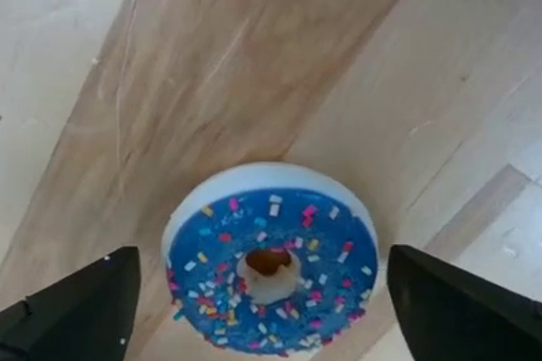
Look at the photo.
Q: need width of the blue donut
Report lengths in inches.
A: 2in
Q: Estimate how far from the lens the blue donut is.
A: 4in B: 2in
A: A
